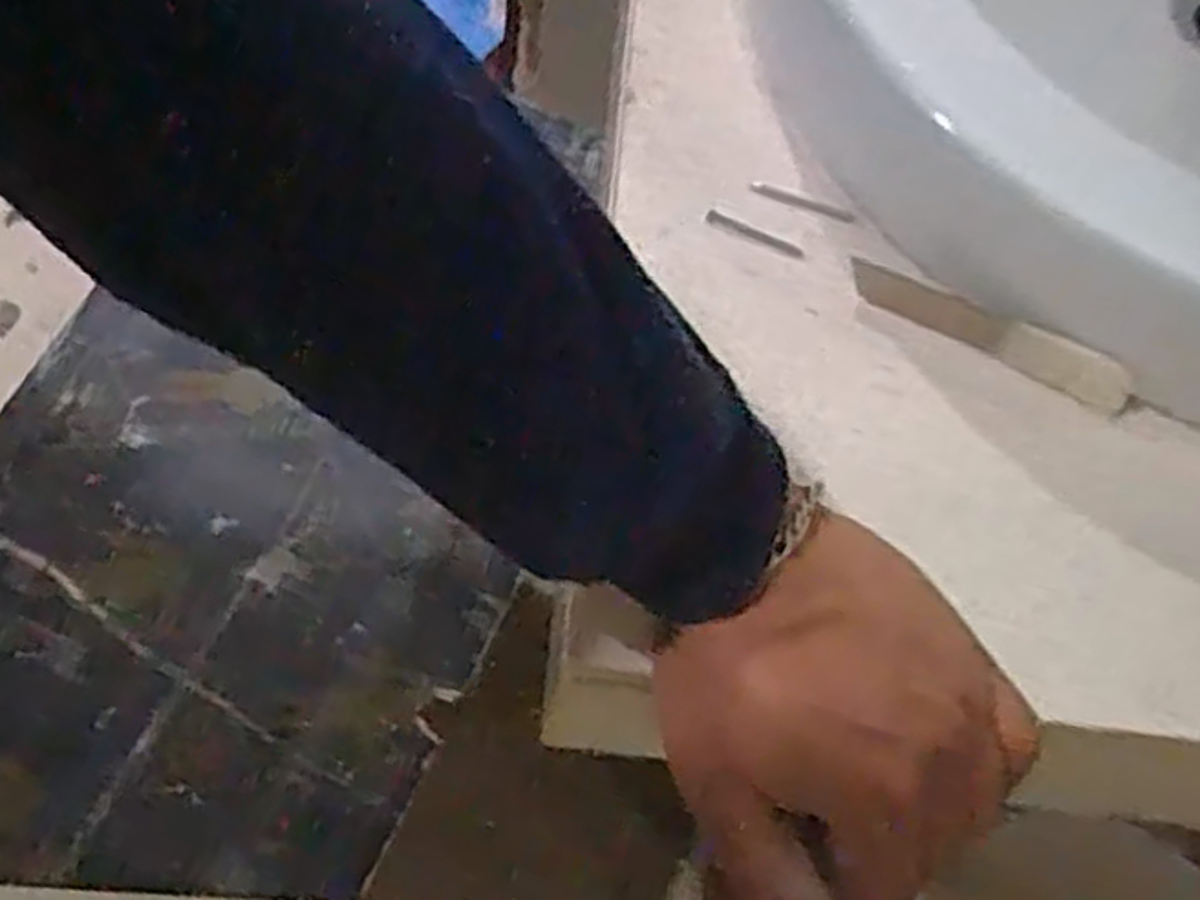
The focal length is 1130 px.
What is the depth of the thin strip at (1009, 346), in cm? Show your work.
Endpoints: (851, 266), (1134, 399)
Actual size ≈ 11.1 cm
Size in the image = √((1134 - 851)² + (399 - 266)²) = 313 px
Distance = focal length × actual size / size in the image = 1130 × 11.1 / 313 = 40.1 cm
